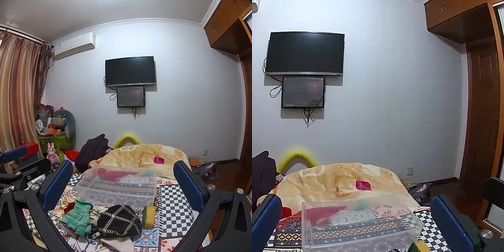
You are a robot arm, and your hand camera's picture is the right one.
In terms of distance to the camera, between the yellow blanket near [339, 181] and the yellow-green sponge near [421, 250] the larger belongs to the yellow blanket.
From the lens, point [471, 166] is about 219 centimetres away.
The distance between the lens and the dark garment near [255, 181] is 76 centimetres.
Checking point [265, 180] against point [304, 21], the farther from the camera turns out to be point [304, 21].
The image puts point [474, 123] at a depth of 219 centimetres.
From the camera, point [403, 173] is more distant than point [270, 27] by 73 centimetres.
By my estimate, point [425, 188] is 167 centimetres from the camera.
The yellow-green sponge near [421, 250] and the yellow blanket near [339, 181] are 69 centimetres apart.
